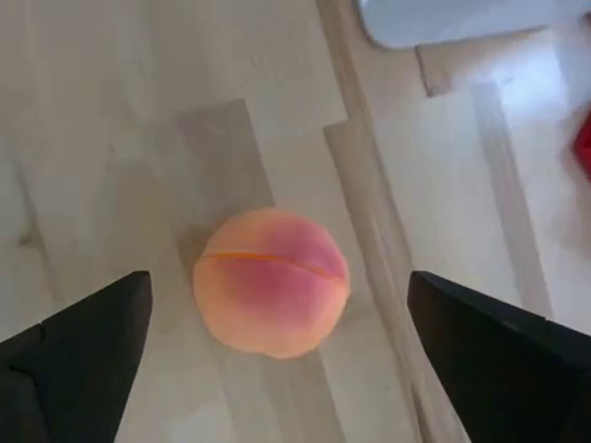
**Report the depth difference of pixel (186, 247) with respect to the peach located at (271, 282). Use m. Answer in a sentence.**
The depth of pixel (186, 247) exceeds that of the peach located at (271, 282) by 0.028 metres.

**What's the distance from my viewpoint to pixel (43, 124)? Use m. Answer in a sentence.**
Seen from the camera, pixel (43, 124) lies at a depth of 0.132 metres.

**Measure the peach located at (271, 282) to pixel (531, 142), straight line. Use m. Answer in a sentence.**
The distance from the peach located at (271, 282) to pixel (531, 142) is 0.169 metres.

